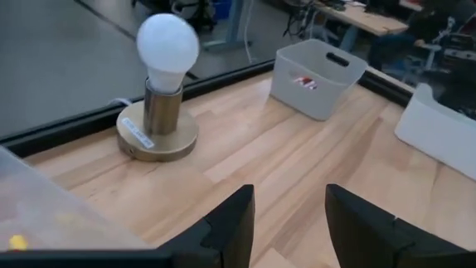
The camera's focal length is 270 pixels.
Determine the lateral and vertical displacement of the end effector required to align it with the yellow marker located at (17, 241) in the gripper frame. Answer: 8.5 inches left, 3.5 inches down
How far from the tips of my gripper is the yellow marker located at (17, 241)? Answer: Approx. 9.8 inches
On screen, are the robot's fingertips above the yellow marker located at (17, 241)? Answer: Yes
